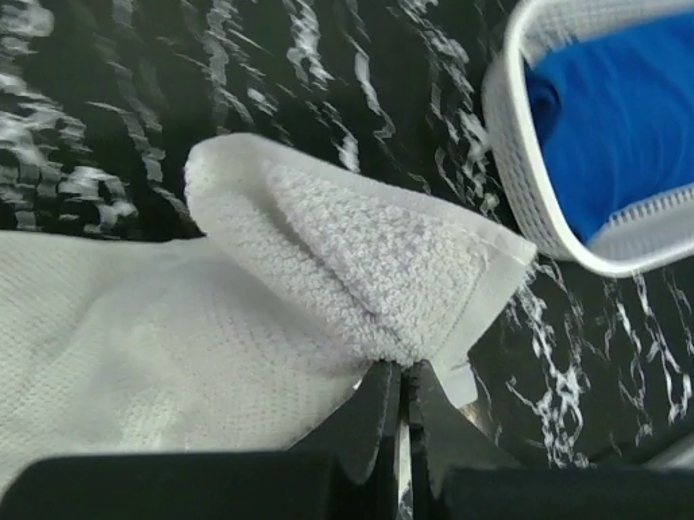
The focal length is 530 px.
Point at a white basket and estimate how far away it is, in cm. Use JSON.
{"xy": [662, 228], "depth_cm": 54.7}
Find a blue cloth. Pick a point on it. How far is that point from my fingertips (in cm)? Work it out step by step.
Where the fingertips would meet: pixel (407, 369), depth ≈ 14.9 cm
Blue cloth: pixel (637, 107), depth ≈ 48.8 cm
Ahead = object depth - fingertip depth = 48.8 - 14.9 = 33.9 cm
Right of the fingertips ≈ 21.1 cm
Down from the fingertips ≈ -20.0 cm
Distance = √(ahead² + right² + down²) = √(33.9² + 21.1² + (-20.0)²) = 44.7 cm
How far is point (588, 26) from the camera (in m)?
0.481
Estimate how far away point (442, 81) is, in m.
0.474
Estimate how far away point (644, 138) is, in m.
0.493
